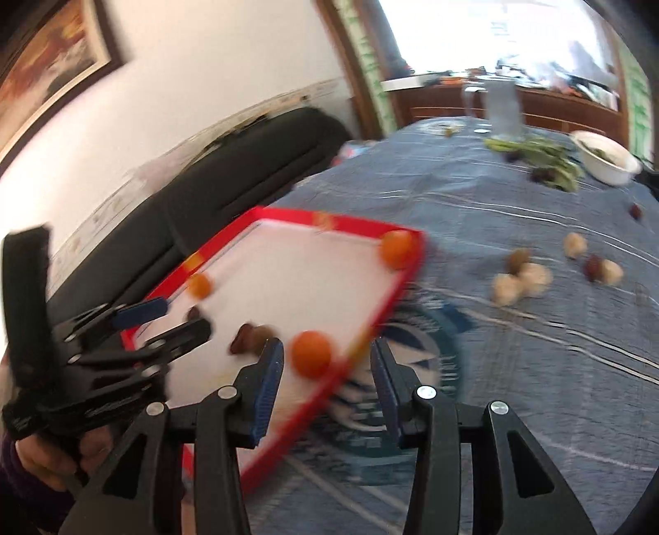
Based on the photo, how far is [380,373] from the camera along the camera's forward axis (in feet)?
0.31

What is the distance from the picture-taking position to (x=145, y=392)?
9.4 cm

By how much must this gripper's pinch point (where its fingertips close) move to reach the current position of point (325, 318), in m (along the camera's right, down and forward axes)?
(-0.002, -0.003, 0.078)

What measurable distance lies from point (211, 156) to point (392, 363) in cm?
115.2

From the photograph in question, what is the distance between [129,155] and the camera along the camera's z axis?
782mm

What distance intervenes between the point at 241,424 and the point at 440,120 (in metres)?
0.76

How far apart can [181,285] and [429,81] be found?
125.7 centimetres

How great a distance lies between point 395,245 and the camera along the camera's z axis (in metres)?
0.21

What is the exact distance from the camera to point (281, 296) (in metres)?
0.24

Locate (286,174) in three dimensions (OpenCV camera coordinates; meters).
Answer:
(-0.178, -0.467, 1.064)

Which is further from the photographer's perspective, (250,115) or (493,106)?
(250,115)

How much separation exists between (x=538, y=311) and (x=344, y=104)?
1766mm

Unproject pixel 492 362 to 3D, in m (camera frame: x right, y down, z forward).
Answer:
(0.111, 0.056, 0.136)

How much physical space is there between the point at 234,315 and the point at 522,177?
0.42m

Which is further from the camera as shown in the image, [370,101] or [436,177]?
[370,101]

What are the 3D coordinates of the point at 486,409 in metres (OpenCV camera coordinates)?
(0.055, 0.045, 0.065)

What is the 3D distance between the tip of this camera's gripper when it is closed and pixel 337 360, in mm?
53

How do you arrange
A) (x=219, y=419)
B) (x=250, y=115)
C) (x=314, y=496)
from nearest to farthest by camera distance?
1. (x=219, y=419)
2. (x=314, y=496)
3. (x=250, y=115)

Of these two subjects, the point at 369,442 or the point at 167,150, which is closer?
the point at 369,442

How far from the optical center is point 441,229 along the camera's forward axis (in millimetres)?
247

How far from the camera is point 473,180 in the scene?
298 millimetres

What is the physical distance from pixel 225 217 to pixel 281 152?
398mm

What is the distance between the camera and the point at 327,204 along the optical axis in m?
0.37

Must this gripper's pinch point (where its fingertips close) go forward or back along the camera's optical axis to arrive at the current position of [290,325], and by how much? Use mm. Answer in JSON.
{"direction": "forward", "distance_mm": 82}

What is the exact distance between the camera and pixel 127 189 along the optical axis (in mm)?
819

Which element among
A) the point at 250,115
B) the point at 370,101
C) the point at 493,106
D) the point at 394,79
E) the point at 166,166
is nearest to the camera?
the point at 493,106

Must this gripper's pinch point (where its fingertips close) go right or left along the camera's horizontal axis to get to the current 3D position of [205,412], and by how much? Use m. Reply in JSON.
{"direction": "left", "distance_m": 0.038}
